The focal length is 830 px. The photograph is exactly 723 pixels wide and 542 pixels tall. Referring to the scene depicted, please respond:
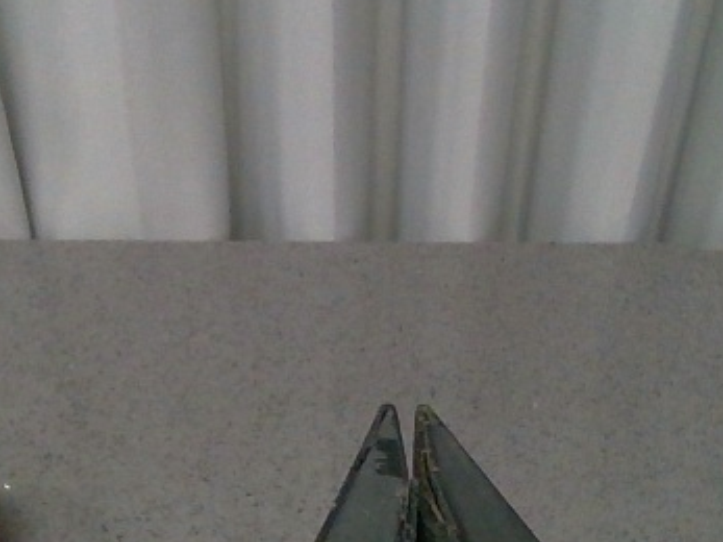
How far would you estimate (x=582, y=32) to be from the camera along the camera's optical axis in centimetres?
66.2

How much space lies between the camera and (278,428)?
0.519 m

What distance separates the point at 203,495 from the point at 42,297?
0.812 feet

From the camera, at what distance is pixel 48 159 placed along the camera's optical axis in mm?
676

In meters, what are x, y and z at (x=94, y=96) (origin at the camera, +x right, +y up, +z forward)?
(-0.210, 0.137, 0.637)

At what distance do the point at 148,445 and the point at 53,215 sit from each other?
29.2 cm

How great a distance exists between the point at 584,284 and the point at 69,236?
43.9 centimetres

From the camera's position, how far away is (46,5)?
0.600m

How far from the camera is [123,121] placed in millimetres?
647

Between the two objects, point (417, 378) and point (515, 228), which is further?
point (515, 228)

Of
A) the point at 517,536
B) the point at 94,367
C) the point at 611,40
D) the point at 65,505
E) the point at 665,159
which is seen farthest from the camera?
the point at 665,159

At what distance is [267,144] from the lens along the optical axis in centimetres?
69.0

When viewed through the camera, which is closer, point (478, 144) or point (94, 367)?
point (94, 367)

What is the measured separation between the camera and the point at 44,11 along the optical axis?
603 millimetres

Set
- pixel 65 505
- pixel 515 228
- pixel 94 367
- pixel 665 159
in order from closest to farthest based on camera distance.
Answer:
pixel 65 505, pixel 94 367, pixel 665 159, pixel 515 228

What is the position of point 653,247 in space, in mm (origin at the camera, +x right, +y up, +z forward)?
(249, 21, 723)

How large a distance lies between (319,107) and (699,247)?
14.75 inches

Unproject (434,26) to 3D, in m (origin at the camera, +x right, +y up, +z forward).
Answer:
(0.057, 0.193, 0.650)

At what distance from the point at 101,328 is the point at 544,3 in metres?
0.426

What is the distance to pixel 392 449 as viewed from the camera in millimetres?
92

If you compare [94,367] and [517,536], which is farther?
[94,367]

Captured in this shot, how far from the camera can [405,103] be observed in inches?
27.37

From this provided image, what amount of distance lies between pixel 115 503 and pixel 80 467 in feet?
0.126
